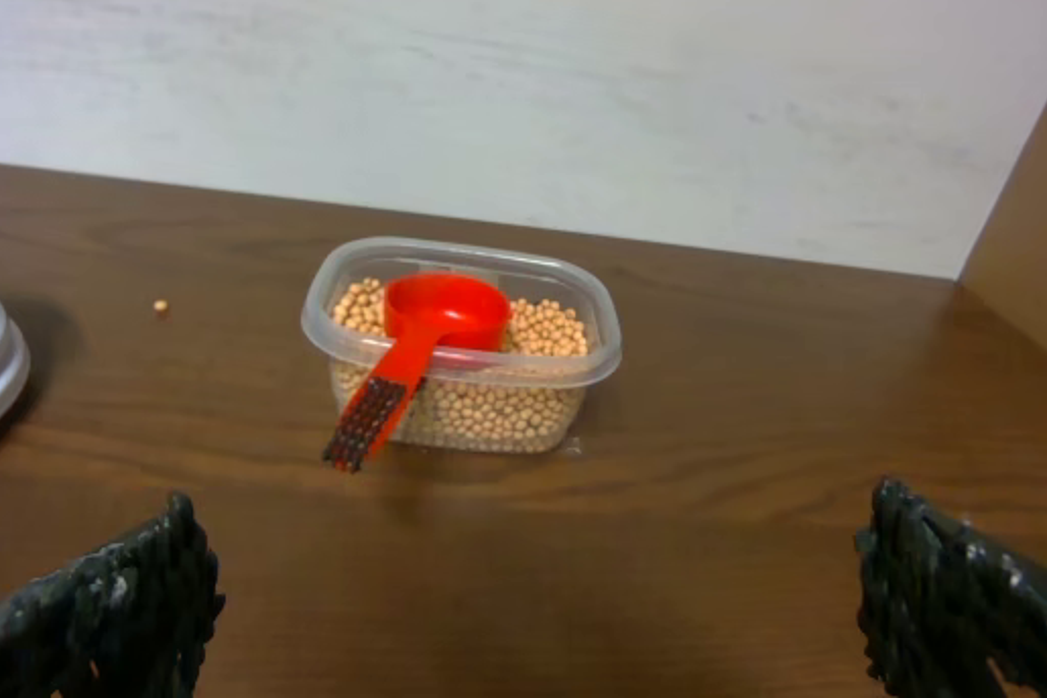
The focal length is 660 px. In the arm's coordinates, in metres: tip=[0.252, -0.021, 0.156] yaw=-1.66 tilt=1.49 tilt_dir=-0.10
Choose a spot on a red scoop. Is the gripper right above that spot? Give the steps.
Red scoop: pixel (419, 338)
Going straight down, the gripper lands: below the picture
Error right in the picture ≈ -0.038 m
Error up in the picture ≈ 0.187 m
Picture right, in the arm's axes = (cos(yaw), sin(yaw)) = (cos(-1.66), sin(-1.66)) = (-0.089, -0.996)
Picture up, in the arm's axes = (-sin(yaw), cos(yaw)) = (0.996, -0.089)
Move = error right × picture right + error up × picture up = -0.038 × (-0.089, -0.996) + 0.187 × (0.996, -0.089) = (0.190, 0.021) m
Target = tip + move = (0.252, -0.021) + (0.190, 0.021) = (0.442, 0.000) m
Distance to move = √(0.190² + 0.021²) = 0.191 m
Lined up (within 0.02 m)? 0.191 ≥ 0.02, so no
